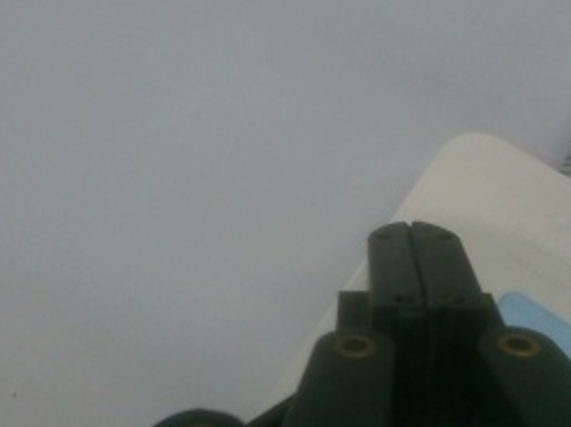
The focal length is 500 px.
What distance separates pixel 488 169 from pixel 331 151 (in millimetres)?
53

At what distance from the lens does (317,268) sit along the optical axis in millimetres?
146

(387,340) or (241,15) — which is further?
(241,15)

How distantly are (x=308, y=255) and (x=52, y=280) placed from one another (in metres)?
0.074

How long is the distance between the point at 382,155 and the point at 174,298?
7.5cm

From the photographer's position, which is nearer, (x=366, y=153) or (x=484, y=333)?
(x=484, y=333)

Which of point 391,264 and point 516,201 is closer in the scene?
point 391,264

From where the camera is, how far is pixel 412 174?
151 mm

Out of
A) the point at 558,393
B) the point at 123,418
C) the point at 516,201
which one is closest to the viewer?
the point at 558,393

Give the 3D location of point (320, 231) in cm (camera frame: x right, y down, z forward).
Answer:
(1.1, 0.6, 14.9)

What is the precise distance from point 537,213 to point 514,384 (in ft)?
0.213

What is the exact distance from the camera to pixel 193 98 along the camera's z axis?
16.9 cm

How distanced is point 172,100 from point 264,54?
34mm

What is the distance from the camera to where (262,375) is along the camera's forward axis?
0.453 feet

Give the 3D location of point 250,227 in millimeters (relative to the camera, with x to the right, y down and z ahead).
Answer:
(-10, 4, 152)

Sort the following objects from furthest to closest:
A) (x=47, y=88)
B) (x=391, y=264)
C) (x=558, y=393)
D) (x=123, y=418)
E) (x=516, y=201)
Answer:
1. (x=47, y=88)
2. (x=123, y=418)
3. (x=516, y=201)
4. (x=391, y=264)
5. (x=558, y=393)

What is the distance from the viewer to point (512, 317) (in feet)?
0.344

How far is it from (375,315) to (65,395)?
0.342ft

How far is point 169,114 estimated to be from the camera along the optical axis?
0.553 feet

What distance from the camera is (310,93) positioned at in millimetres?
164

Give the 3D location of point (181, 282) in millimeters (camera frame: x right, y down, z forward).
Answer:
(-29, 20, 150)

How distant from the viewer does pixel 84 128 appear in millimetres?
171

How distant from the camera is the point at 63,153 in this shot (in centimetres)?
16.9
